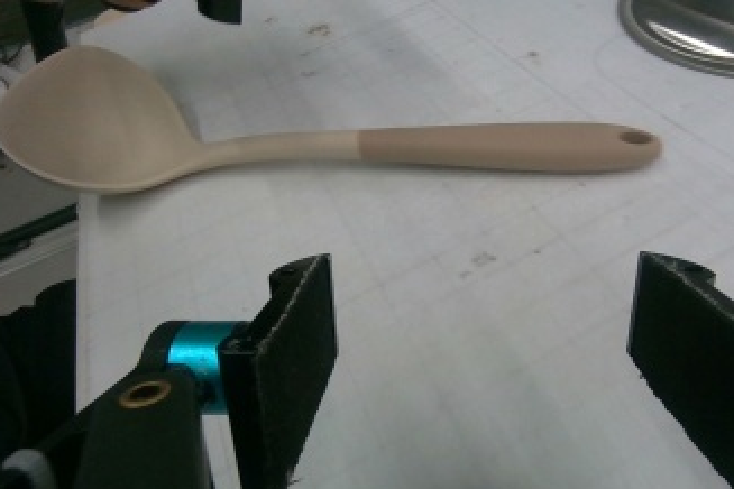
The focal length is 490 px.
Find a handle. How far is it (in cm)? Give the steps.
Location: (566, 149)
Edge pixels: (360, 148), (658, 148)
Apparent size = 658 - 360 = 298 px
Physical size ≈ 12.9 cm
Distance from the camera = focal length × physical size / apparent size = 490 × 12.9 / 298 = 21.2 cm
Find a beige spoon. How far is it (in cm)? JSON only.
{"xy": [90, 128], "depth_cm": 25.7}
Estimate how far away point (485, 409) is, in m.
0.155
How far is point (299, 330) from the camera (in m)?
0.080
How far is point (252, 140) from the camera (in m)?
0.248
